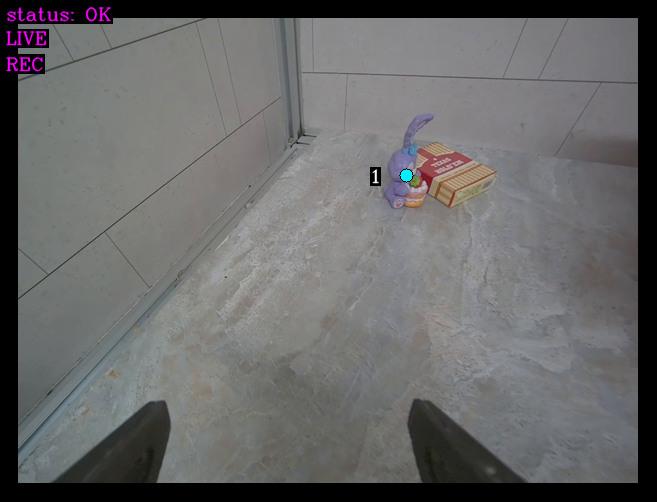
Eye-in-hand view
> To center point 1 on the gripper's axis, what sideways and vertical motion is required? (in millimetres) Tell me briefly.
Getting the TCP in line with point 1 takes 123 millimetres right and 35 millimetres up.
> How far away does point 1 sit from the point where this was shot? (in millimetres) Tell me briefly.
Point 1 has a depth from the camera of 281 millimetres.
